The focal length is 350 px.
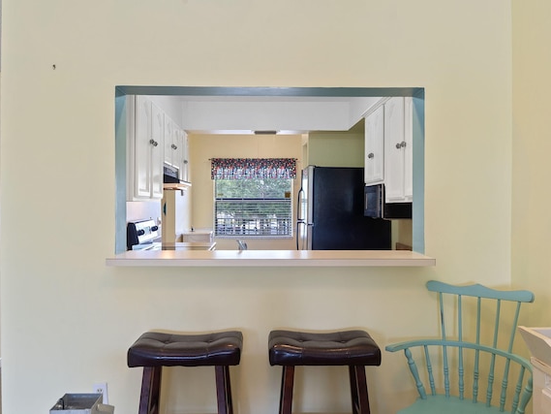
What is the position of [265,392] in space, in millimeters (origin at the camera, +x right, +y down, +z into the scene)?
(-50, 958, 1838)

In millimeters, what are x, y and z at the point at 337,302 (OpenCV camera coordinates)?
(320, 495, 1837)

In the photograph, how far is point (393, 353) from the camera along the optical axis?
1.83 meters

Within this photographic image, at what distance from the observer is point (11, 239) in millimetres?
1752

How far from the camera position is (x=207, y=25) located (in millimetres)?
1754

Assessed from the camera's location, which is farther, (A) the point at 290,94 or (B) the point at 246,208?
(B) the point at 246,208

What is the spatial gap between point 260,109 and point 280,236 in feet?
7.82

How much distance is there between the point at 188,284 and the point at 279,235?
3.69 metres

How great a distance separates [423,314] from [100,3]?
2.25 meters

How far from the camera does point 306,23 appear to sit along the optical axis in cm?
176

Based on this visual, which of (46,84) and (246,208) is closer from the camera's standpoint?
(46,84)

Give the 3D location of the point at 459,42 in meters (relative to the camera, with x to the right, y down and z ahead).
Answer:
(0.92, -0.83, 1.79)

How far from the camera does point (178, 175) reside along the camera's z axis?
353 cm

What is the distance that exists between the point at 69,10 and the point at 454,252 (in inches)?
89.3

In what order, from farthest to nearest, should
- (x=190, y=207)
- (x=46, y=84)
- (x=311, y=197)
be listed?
(x=190, y=207)
(x=311, y=197)
(x=46, y=84)

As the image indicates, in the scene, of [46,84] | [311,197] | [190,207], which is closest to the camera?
[46,84]

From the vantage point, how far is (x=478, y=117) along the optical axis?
5.90 feet

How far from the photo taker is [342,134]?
3.86 m

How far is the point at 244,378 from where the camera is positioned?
1.84 metres

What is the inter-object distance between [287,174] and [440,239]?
3.59 m

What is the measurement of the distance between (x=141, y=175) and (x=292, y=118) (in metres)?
1.85

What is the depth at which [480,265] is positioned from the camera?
1816 millimetres

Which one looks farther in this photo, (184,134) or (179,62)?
(184,134)
